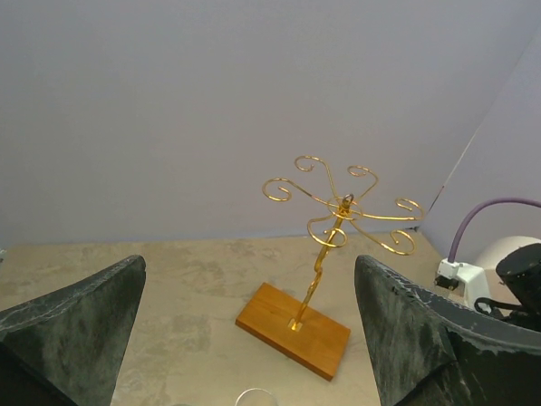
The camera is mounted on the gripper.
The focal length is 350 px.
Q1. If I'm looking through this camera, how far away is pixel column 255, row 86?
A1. approximately 696mm

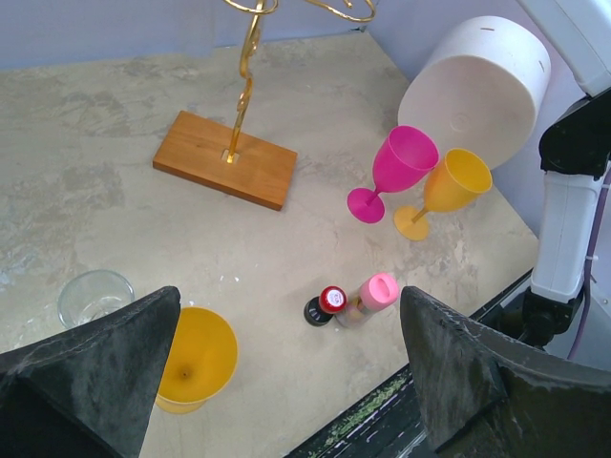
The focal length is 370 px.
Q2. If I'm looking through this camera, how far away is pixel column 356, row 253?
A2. approximately 629mm

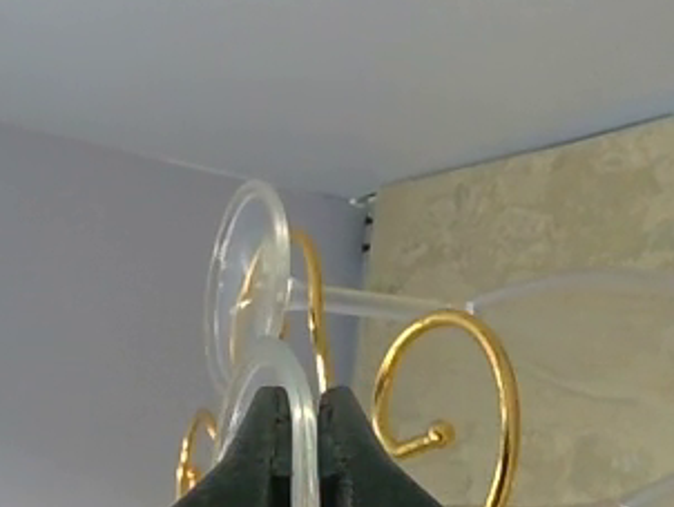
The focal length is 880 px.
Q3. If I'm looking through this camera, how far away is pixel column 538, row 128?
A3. approximately 680mm

